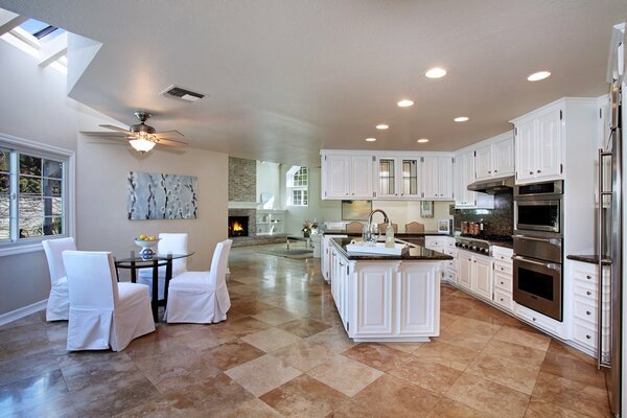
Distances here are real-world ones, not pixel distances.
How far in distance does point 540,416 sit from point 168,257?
3662 mm

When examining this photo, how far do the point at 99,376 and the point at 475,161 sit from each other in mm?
5463

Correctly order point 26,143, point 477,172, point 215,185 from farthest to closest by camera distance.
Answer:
point 215,185 → point 477,172 → point 26,143

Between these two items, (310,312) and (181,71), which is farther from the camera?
(310,312)

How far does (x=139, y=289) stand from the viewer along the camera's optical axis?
129 inches

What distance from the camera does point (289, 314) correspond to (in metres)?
3.97

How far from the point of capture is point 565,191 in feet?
10.2

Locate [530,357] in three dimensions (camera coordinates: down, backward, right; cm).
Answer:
(135, -283, 197)

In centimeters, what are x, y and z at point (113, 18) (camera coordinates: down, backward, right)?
(-113, -184, -118)

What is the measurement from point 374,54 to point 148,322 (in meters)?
3.38

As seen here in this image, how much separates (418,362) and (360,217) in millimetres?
6767

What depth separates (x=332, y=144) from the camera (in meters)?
5.29

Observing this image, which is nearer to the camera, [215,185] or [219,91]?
[219,91]

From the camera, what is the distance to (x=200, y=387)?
2.32 meters

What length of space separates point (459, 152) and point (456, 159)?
0.64ft

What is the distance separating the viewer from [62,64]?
4230mm

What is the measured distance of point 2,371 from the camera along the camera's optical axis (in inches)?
99.7

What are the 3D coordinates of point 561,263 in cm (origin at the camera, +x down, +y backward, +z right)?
(55, -312, 250)

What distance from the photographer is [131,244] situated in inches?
206

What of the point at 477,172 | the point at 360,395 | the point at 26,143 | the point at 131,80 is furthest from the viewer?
the point at 477,172

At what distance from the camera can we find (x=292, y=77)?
8.61ft

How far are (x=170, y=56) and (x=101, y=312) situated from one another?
7.79ft

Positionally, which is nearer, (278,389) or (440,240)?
(278,389)
